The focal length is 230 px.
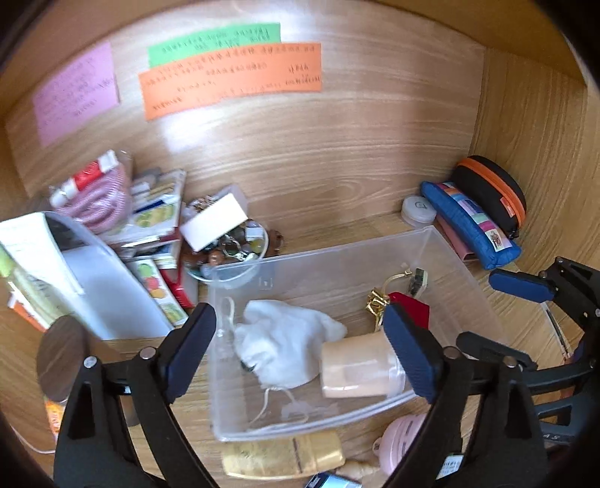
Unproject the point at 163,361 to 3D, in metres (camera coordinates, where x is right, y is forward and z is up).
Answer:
(-0.049, 0.064, -0.042)

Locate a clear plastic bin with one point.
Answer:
(337,255)

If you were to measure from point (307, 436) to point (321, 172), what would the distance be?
30.8 cm

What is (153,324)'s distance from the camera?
0.726 feet

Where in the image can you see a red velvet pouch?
(408, 305)

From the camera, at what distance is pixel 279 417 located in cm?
17.0

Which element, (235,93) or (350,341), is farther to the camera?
(235,93)

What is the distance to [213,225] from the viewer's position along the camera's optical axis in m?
0.230

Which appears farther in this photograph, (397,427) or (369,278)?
(369,278)

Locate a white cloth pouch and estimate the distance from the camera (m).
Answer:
(284, 345), 0.184 m

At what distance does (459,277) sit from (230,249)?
255mm

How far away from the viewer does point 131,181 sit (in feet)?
0.614

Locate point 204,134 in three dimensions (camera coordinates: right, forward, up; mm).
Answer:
(-110, 230, 126)

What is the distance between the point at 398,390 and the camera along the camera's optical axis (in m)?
0.142

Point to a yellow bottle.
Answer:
(281, 458)

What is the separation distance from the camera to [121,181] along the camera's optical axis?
0.165 metres

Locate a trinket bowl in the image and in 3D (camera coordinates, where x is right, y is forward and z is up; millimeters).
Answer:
(232, 248), at (-76, 253, -6)

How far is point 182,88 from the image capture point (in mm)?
184

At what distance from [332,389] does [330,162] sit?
27.1 centimetres

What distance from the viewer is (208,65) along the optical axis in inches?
6.91

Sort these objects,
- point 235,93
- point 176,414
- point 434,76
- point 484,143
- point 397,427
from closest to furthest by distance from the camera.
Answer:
point 397,427 < point 176,414 < point 235,93 < point 434,76 < point 484,143

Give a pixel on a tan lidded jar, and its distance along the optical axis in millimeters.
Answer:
(356,369), 155 millimeters

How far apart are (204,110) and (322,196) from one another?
201 mm
